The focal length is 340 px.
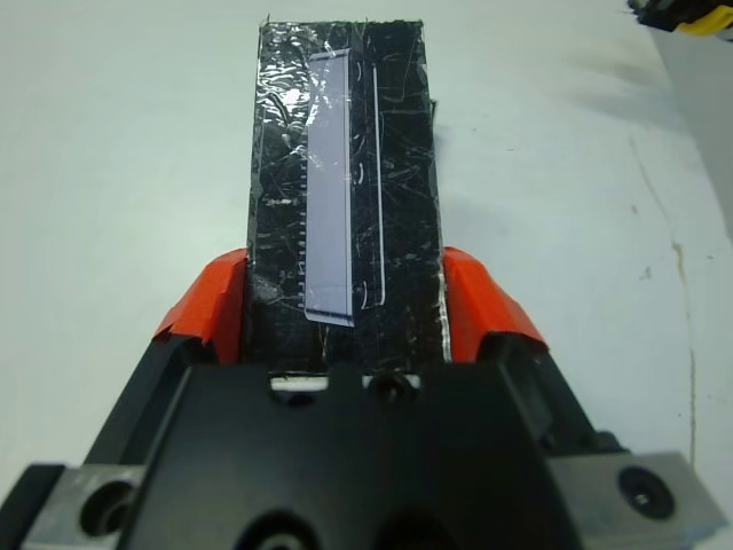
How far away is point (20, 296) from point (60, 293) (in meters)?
0.02

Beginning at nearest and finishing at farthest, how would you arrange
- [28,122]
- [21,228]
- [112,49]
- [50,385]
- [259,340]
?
[259,340], [50,385], [21,228], [28,122], [112,49]

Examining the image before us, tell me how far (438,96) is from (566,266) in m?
0.16

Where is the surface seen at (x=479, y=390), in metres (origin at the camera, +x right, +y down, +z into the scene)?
(0.021, 0.016, 0.055)

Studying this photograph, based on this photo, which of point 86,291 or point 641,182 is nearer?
point 86,291

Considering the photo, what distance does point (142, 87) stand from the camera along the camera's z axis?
24.6cm

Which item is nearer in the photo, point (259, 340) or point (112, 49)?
point (259, 340)

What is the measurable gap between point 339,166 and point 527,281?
0.14 meters

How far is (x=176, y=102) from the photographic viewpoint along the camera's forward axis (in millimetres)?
241

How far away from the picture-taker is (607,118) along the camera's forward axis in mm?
277

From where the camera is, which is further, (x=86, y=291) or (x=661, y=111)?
(x=661, y=111)

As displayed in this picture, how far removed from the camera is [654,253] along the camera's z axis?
212mm

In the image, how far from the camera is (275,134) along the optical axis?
12.0cm

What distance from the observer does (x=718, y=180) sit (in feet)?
0.84

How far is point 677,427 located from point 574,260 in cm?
9.7

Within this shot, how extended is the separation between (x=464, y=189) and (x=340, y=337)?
0.17 meters

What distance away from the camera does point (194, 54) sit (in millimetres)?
270

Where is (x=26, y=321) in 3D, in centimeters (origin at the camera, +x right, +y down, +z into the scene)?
(-15.0, 1.5, 16.0)

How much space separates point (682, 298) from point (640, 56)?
29.1cm

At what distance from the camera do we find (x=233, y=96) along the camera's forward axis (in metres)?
0.25

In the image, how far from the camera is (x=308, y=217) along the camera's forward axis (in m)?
0.11

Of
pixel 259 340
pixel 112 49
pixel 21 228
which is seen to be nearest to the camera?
pixel 259 340

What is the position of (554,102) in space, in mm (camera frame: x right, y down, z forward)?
(173, -153, 281)
